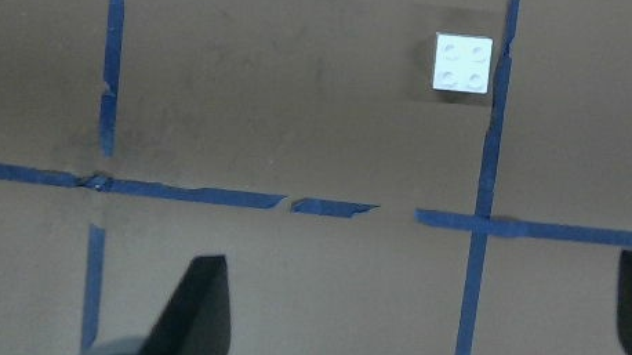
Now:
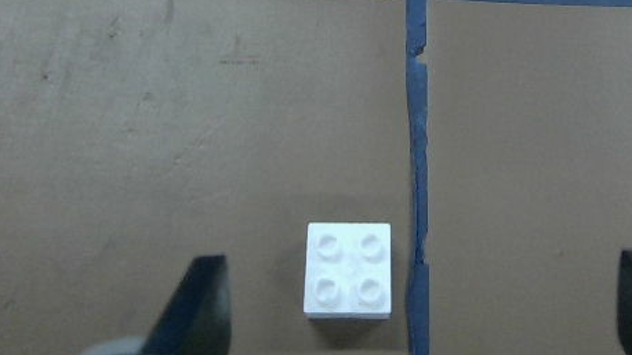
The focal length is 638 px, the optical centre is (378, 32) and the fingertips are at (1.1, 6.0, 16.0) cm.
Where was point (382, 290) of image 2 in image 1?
[482, 81]
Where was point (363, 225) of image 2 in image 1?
[474, 39]
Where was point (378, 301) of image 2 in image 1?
[479, 87]
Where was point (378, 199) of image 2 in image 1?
[484, 13]
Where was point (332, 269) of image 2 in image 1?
[452, 65]
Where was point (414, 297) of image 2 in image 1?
[499, 76]
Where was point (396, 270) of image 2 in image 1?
[491, 65]
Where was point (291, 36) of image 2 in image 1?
out of view
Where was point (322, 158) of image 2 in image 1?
out of view
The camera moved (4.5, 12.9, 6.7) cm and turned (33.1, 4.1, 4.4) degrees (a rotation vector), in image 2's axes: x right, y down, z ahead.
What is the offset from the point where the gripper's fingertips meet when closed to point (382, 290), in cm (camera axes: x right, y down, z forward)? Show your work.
Same point in image 1: (482, 81)
Lens distortion: small
Without the rotation = (482, 81) rotated by (-33.1, -4.1, -4.4) degrees = (475, 508)
Parallax in y = 508 − 290 = 218 px
Pixels from centre = 508 − 32 = 476 px
Depth = (focal length × move down − pixels from centre × move ahead) / parallax = (638 × 12.9 − 476 × 6.7) / 218 = (8230.2 − 3189.2) / 218 = 5041 / 218 = 23.1 cm
Right of the camera = (x − centre x) × depth / focal length = (382 − 378) × 23.1 / 638 = 0.1 cm
Down from the camera = (y − centre y) × depth / focal length = (290 − 32) × 23.1 / 638 = 9.3 cm
From the fingertips = (right, down, depth) − fingertips = (0.1, 9.3, 23.1) − (1.1, 6.0, 16.0) = (-1.0, 3.3, 7.1) cm
If I closed now, would that point be between the fingertips? no
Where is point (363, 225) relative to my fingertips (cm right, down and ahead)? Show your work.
Same point in image 1: (474, 39)
Lens distortion: small
Without the rotation = (474, 39) rotated by (-33.1, -4.1, -4.4) degrees = (457, 448)
Parallax in y = 448 − 225 = 223 px
Pixels from centre = 448 − 32 = 416 px
Depth = (focal length × move down − pixels from centre × move ahead) / parallax = (638 × 12.9 − 416 × 6.7) / 223 = (8230.2 − 2787.2) / 223 = 5443 / 223 = 24.4 cm
Right of the camera = (x − centre x) × depth / focal length = (363 − 378) × 24.4 / 638 = -0.6 cm
Down from the camera = (y − centre y) × depth / focal length = (225 − 32) × 24.4 / 638 = 7.4 cm
From the fingertips = (right, down, depth) − fingertips = (-0.6, 7.4, 24.4) − (1.1, 6.0, 16.0) = (-1.7, 1.4, 8.4) cm
If I closed now, would that point be between the fingertips? no
